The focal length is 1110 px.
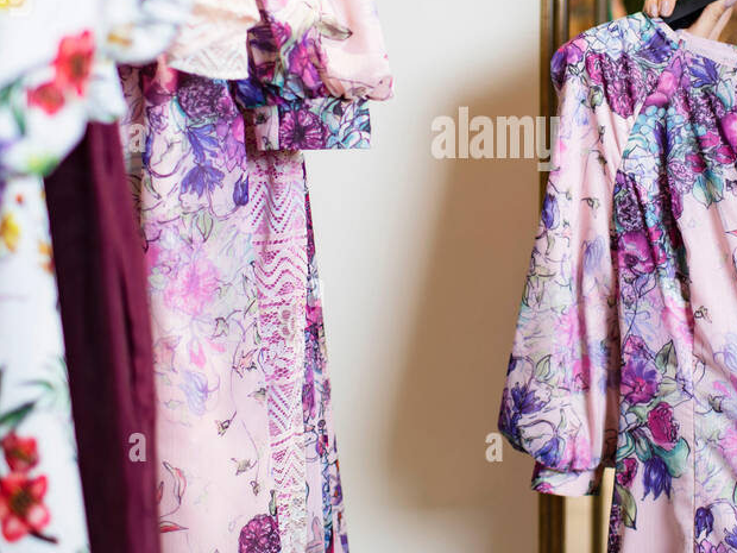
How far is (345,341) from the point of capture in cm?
170

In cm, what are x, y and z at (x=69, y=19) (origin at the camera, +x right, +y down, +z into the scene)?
(-18, -15, 67)

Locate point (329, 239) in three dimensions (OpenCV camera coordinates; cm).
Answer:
(-6, -6, 168)

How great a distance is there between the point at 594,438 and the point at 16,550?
69 cm

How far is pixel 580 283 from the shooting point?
1.24 meters

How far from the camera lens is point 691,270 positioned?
1160 millimetres

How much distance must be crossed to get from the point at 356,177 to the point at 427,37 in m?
0.24

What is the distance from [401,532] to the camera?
175 cm

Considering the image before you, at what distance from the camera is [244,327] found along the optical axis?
1.11 meters

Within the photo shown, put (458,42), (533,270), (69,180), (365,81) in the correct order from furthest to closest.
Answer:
(458,42) > (533,270) > (365,81) > (69,180)

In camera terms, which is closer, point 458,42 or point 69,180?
point 69,180

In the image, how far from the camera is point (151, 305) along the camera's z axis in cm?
104

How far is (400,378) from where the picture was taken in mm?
1697

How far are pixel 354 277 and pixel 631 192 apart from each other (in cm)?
59

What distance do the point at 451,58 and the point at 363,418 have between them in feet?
1.84

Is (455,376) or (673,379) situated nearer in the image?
(673,379)

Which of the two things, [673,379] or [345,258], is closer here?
[673,379]

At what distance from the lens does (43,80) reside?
66 centimetres

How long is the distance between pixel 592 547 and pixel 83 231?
48.9 inches

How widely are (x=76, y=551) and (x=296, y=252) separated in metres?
0.50

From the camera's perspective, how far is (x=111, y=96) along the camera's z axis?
0.69 metres

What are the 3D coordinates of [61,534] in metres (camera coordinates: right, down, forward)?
(-0.20, 0.17, 0.77)

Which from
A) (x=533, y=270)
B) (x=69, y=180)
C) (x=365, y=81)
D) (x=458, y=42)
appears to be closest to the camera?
(x=69, y=180)
